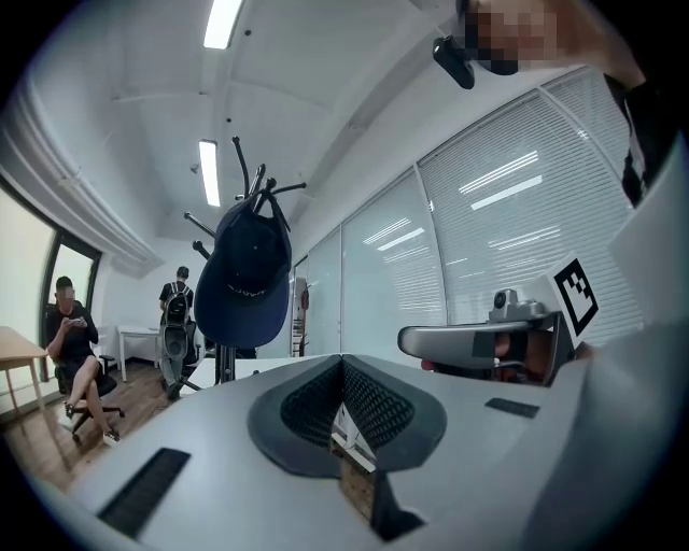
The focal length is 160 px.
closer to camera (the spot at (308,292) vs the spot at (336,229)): The spot at (336,229).
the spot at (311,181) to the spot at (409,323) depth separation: 4.8 feet.
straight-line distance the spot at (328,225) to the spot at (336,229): 0.8 feet.
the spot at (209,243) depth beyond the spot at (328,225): 1.7 feet.
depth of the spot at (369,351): 4.5 feet.
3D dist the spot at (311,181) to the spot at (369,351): 8.9 feet.
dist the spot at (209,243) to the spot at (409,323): 12.5 feet.
